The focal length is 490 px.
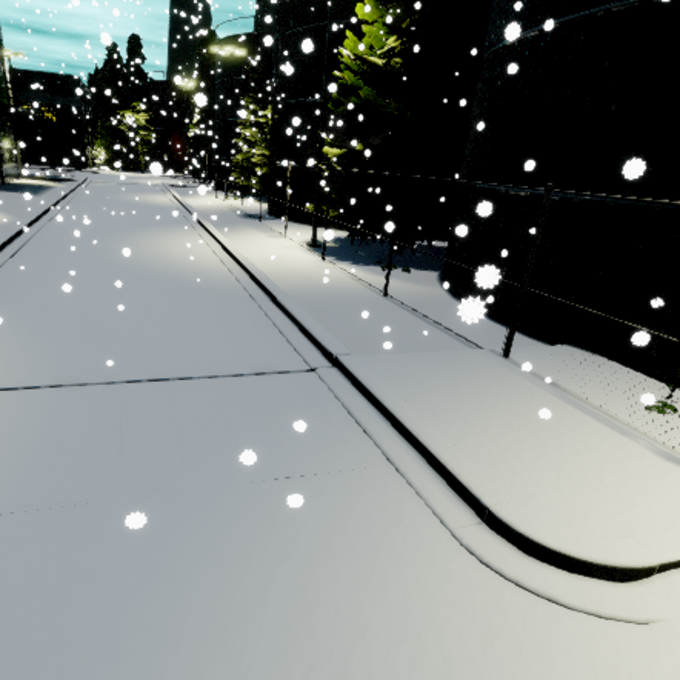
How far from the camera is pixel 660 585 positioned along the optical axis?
14.6 ft

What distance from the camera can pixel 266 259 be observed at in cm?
1834

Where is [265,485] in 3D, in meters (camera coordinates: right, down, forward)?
(-0.85, 1.66, 5.35)

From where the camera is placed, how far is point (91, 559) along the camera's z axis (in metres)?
4.01

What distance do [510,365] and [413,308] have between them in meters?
3.85

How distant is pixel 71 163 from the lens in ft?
222

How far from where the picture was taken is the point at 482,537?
4.82 m

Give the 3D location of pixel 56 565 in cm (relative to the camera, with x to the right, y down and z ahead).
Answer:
(-247, 196, 390)

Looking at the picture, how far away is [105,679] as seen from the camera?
3043 mm

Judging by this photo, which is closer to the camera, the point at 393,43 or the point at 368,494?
the point at 368,494

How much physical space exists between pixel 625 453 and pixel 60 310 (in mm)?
10866

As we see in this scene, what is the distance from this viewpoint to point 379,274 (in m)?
16.9

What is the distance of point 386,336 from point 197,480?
20.8 feet

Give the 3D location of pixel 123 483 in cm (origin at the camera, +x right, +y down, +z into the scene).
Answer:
(-238, 159, 508)

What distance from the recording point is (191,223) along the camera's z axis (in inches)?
1000

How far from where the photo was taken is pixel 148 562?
4.07 metres

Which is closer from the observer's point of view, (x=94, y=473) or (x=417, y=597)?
(x=417, y=597)

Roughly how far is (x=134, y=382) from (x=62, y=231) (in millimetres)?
16130

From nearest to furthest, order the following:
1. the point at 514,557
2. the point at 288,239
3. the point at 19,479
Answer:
1. the point at 514,557
2. the point at 19,479
3. the point at 288,239

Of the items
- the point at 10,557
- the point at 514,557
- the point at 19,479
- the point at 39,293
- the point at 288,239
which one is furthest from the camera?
the point at 288,239

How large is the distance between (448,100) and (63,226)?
54.9 feet

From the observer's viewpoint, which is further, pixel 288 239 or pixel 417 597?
pixel 288 239

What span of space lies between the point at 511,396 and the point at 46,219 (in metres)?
23.2
